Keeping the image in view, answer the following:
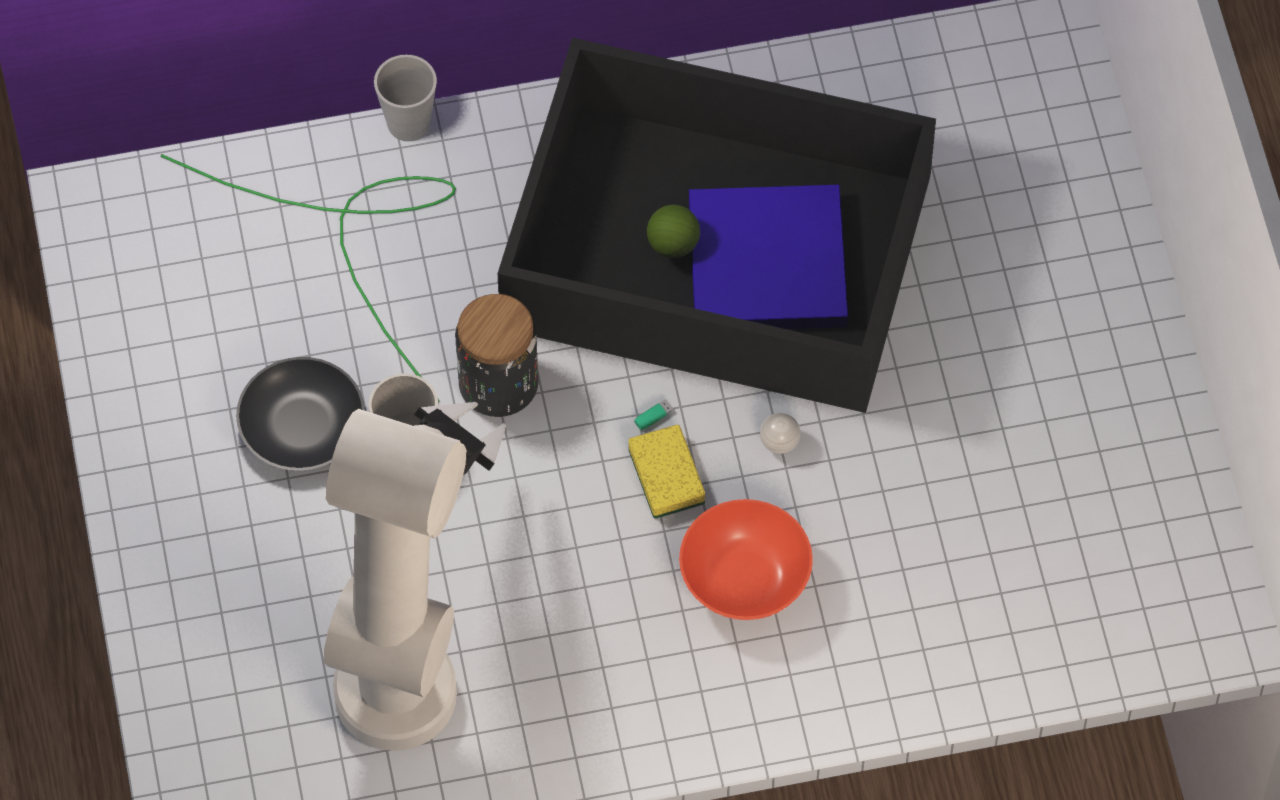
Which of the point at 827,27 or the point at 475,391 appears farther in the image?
the point at 827,27

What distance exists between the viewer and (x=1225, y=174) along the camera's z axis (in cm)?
481.4

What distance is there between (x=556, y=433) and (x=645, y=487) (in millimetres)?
122

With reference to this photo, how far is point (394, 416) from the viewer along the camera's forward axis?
5067mm

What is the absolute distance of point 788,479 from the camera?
5.036 m

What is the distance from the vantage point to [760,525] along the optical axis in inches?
196.41

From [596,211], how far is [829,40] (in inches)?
13.24

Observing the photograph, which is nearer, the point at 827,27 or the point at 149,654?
the point at 149,654

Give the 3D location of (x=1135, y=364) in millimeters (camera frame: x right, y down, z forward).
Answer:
(525, -38, 5099)

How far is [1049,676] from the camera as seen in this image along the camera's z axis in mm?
4929

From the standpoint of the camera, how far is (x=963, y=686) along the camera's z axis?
16.154 ft

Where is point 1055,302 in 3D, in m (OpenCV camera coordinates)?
(0.443, -0.104, 5.135)

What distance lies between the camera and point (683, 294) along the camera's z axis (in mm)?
5137

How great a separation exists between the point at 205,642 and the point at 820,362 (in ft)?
2.293

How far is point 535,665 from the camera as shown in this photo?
4.936 meters

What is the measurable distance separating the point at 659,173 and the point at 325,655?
0.742m

